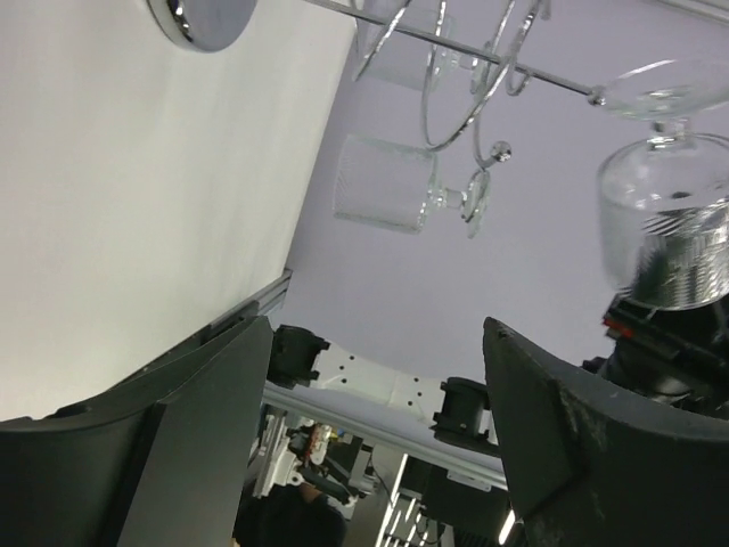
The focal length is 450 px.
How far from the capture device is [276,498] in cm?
153.3

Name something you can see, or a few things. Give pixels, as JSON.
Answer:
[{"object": "shiny chrome wire rack", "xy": [203, 21]}]

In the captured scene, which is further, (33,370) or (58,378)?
(58,378)

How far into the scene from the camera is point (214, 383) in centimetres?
10.1

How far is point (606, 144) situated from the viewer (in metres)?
0.851

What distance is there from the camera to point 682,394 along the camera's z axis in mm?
341

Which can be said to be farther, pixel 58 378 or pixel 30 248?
pixel 58 378

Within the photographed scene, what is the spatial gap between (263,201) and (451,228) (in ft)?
1.379

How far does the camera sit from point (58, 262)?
0.290 metres

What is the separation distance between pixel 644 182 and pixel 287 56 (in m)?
0.436

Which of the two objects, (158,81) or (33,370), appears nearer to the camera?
(33,370)

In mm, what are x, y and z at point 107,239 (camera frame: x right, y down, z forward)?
(-197, -26, 331)

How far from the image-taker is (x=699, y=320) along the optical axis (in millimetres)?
299

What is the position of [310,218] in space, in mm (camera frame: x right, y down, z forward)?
(-128, -119, 949)

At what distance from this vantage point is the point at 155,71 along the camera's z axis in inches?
12.51

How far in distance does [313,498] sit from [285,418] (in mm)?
511

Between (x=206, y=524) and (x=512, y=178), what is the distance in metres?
0.886

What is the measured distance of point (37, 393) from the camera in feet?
1.026
